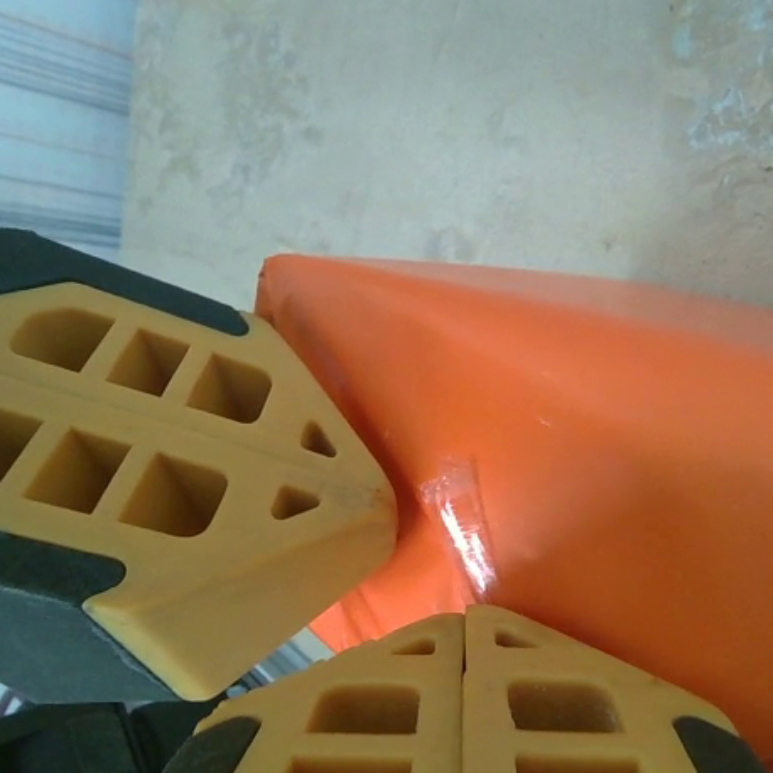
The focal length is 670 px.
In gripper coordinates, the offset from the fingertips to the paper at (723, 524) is 1.0 inches to the right, 1.3 inches up and 0.6 inches back.
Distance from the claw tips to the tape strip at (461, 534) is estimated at 0.6 inches.
